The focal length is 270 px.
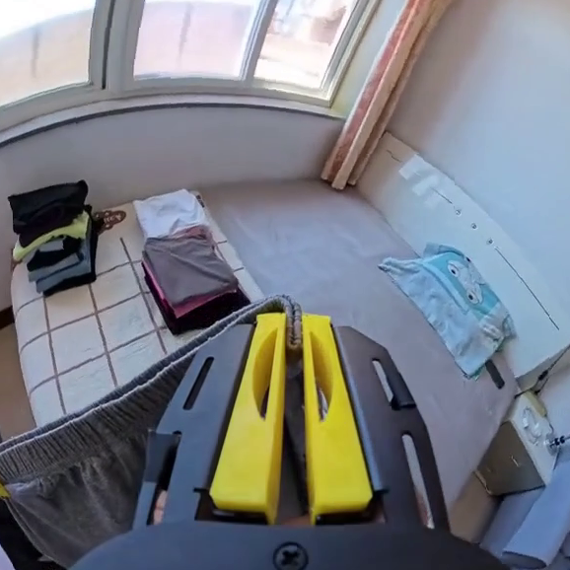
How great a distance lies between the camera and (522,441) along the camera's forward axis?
1056mm

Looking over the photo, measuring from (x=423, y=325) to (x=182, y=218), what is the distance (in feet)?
4.042

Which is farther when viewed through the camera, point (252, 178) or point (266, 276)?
point (252, 178)

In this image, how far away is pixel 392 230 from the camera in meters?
1.820

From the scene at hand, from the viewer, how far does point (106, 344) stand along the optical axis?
0.773 m

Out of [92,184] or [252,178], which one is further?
[252,178]

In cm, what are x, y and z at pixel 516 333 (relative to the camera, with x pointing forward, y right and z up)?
(131.2, 141.7, -21.6)

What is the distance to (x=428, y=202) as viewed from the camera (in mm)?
1663

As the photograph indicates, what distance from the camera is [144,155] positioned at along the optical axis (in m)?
1.164

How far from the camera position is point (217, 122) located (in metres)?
1.264

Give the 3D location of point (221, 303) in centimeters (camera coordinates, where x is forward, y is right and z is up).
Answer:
(95.8, -22.4, -5.9)

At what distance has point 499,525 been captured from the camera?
93.8 cm

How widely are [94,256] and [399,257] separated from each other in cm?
159.8

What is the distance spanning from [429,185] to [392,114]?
0.585 meters

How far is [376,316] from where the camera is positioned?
123.0 cm

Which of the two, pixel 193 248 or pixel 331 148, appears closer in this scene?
pixel 193 248

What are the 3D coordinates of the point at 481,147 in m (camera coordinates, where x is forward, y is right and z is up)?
(1.340, 1.146, 0.905)

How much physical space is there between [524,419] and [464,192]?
144.5cm

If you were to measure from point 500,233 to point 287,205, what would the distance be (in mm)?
1278

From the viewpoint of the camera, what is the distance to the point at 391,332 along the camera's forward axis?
119.1cm

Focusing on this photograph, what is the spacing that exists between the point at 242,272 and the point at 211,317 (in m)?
0.286
